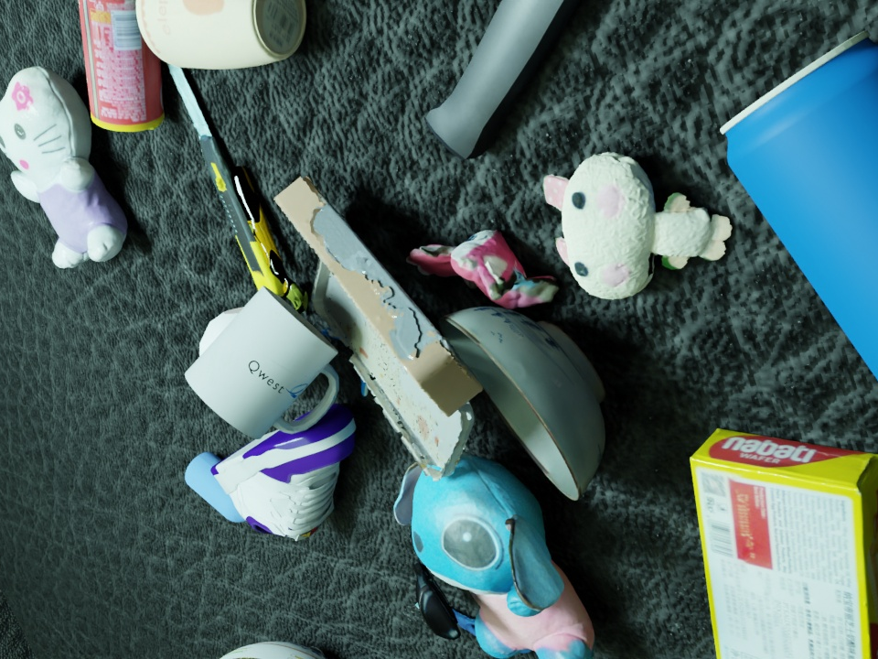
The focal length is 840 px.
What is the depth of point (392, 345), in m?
0.58
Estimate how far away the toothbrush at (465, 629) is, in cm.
77.1
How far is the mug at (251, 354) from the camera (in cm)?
70.5
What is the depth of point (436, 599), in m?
0.68
